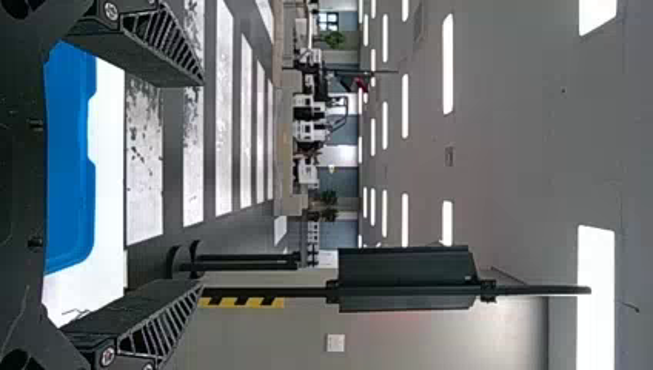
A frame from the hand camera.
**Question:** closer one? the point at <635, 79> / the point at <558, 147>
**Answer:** the point at <635, 79>

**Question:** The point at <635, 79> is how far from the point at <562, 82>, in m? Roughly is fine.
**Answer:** 0.6 meters

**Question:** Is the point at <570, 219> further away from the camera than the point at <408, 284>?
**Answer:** yes

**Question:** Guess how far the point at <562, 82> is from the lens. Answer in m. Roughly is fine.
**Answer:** 2.3 meters

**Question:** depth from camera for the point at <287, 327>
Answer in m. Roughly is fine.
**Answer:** 2.4 meters

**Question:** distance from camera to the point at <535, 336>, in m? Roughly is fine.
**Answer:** 2.4 meters

